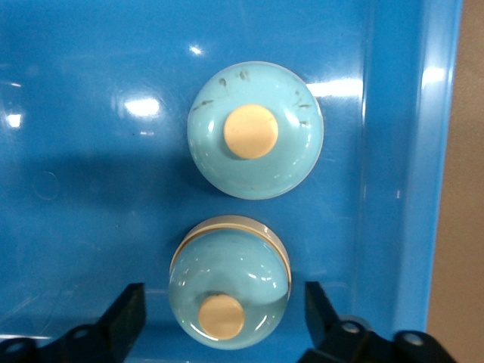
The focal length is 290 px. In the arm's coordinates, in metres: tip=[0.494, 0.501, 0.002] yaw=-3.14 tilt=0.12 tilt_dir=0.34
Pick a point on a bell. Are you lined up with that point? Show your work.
Bell: at (231, 290)
Where the gripper would land: (224, 289)
Error right in the image ≈ 0.010 m
Error up in the image ≈ 0.020 m
Image right, in the arm's axes = (cos(yaw), sin(yaw)) = (cos(-3.14), sin(-3.14)) = (-1.000, -0.002)
Image up, in the arm's axes = (-sin(yaw), cos(yaw)) = (0.002, -1.000)
Move = error right · image right + error up · image up = 0.010 · (-1.000, -0.002) + 0.020 · (0.002, -1.000) = (-0.010, -0.020) m
Target = tip + move = (0.494, 0.501) + (-0.010, -0.020) = (0.484, 0.481) m
Length of the move = √((-0.010)² + (-0.020)²) = 0.022 m
Lined up (within 0.02 m)? 0.022 ≥ 0.02, so no
